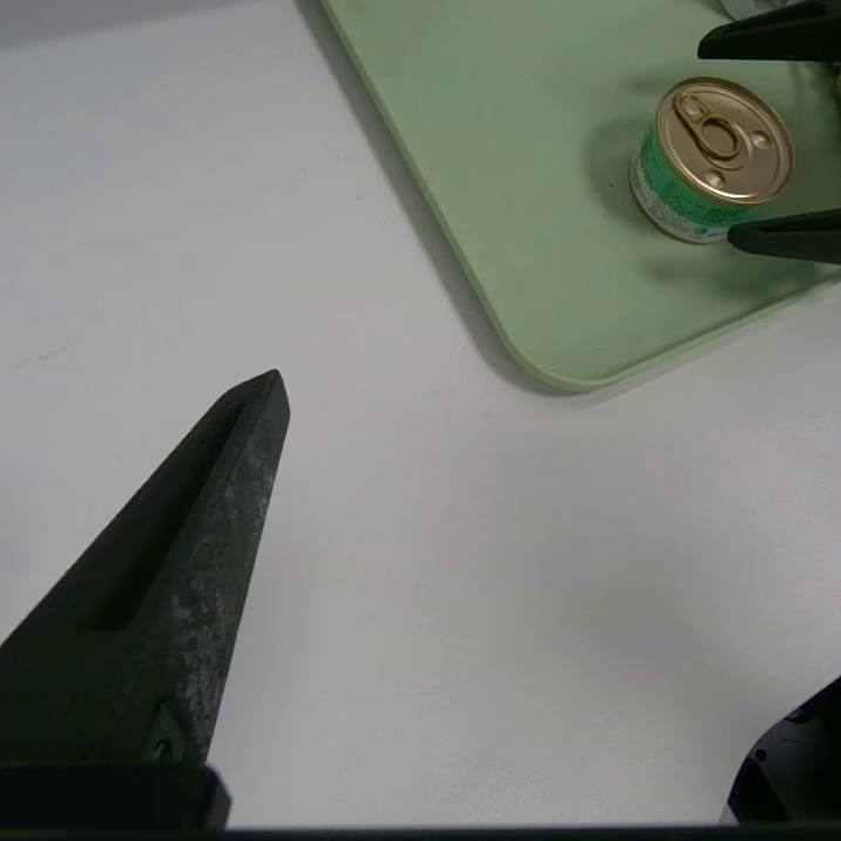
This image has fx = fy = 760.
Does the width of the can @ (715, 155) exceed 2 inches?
Yes

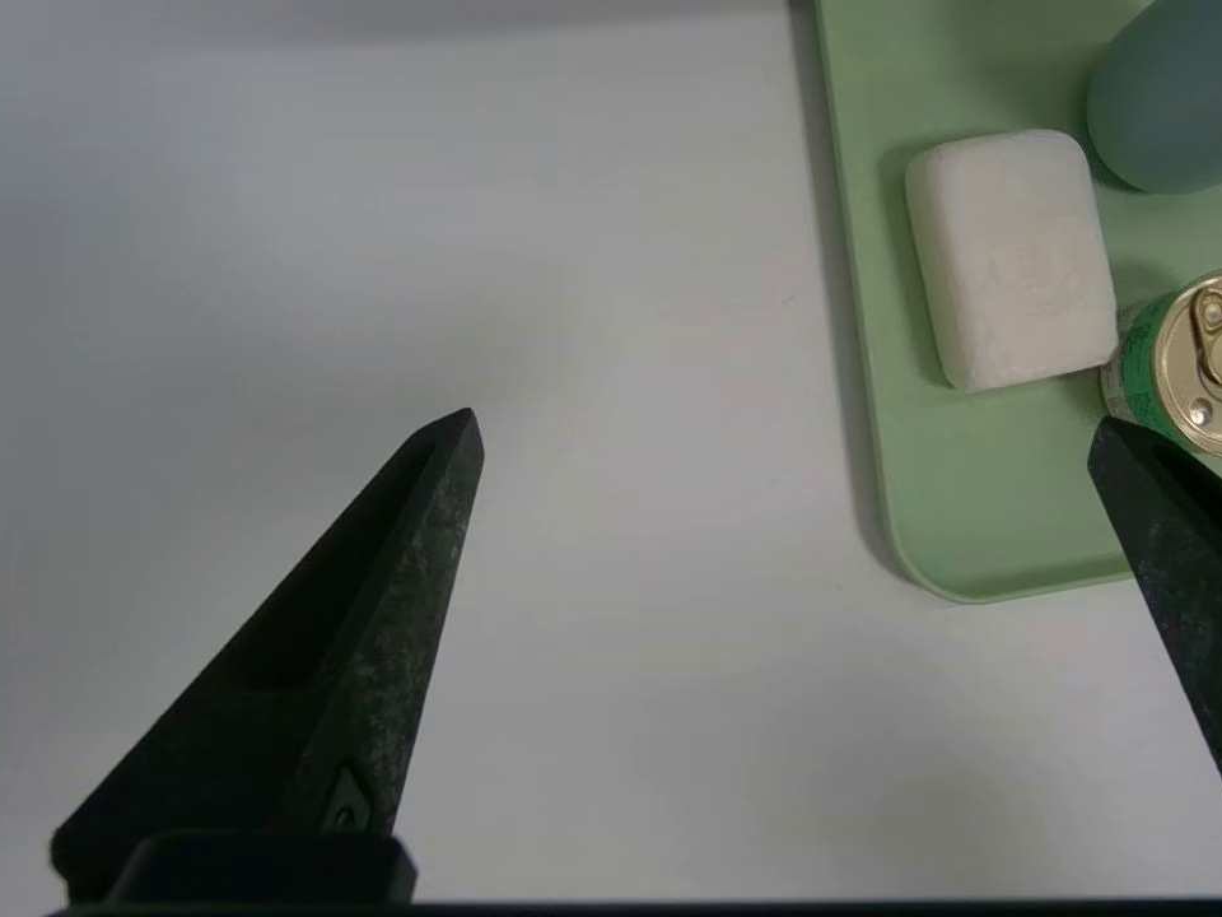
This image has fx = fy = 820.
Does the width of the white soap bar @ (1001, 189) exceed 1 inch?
Yes

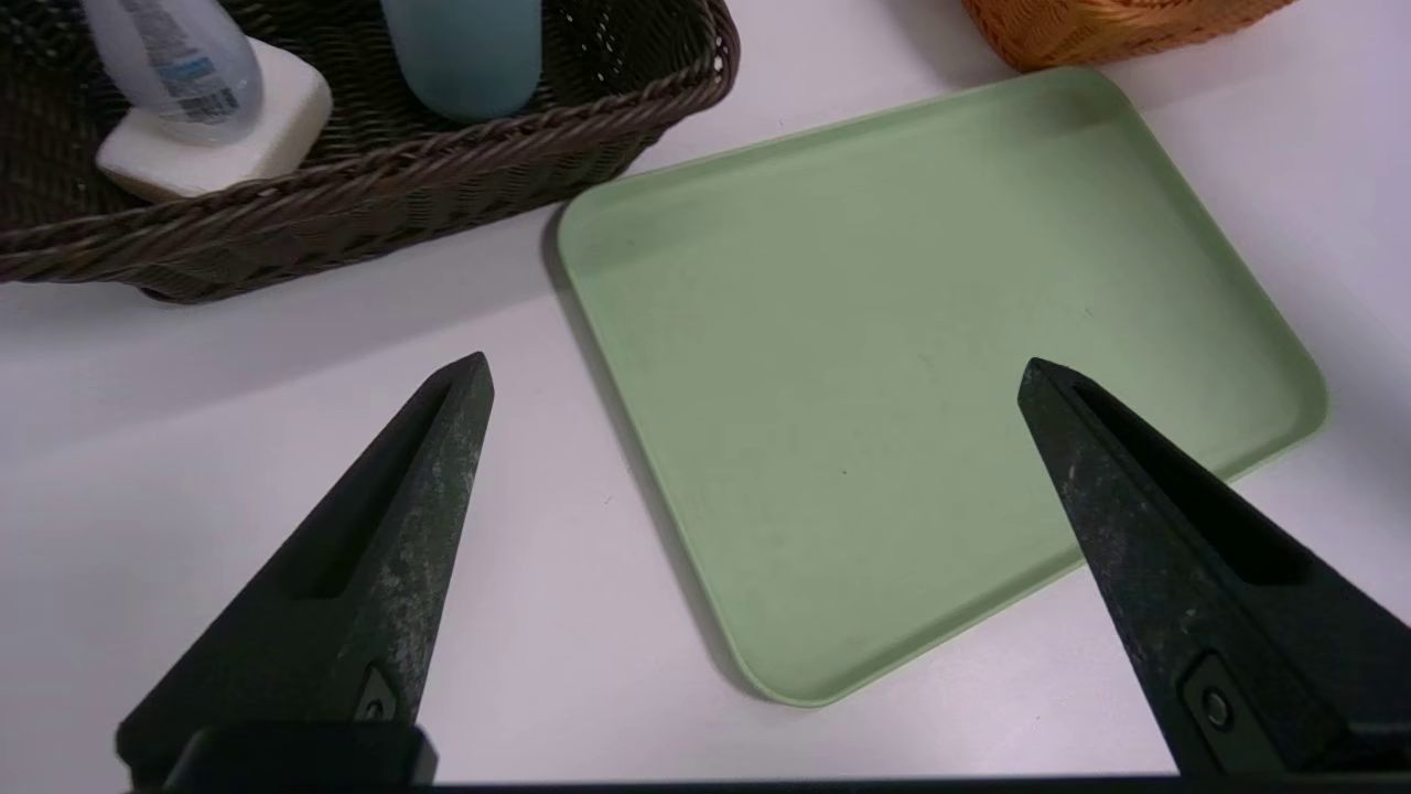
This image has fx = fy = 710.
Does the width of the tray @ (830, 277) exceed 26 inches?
No

